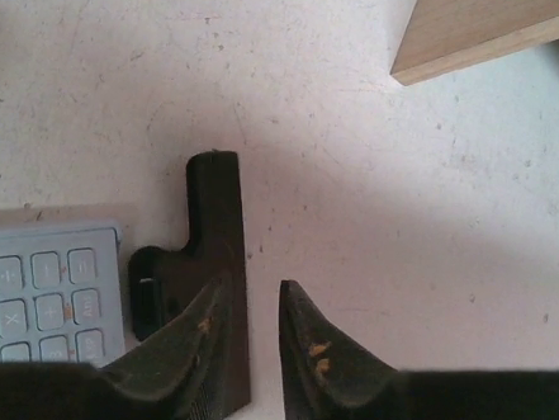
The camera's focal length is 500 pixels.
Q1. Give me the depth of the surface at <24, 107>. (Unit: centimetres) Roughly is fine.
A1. That's 16 centimetres.

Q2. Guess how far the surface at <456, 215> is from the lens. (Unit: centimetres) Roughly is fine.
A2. About 28 centimetres.

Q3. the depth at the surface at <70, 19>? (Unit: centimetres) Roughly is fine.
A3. Its depth is about 17 centimetres.

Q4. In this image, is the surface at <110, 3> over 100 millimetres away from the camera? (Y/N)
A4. Y

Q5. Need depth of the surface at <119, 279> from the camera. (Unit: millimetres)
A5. The camera is 176 millimetres from the surface at <119, 279>.

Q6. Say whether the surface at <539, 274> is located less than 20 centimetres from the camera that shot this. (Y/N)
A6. N

